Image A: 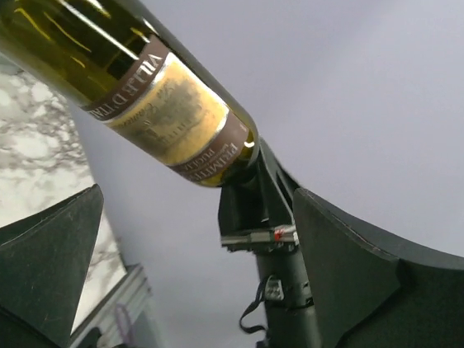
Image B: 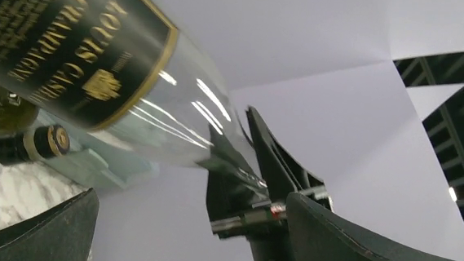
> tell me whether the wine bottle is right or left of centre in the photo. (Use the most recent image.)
left
